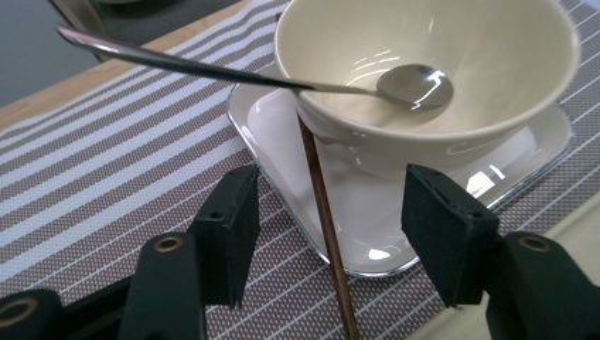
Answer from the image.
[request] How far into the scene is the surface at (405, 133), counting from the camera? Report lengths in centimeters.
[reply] 10.3 centimeters
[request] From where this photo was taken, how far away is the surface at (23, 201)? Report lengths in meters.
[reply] 0.194 meters
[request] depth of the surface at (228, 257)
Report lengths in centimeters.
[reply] 6.9 centimeters
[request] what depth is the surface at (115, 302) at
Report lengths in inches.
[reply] 2.4 inches
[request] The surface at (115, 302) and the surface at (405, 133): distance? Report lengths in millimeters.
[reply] 92 millimeters
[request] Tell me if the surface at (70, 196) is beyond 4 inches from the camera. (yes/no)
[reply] yes
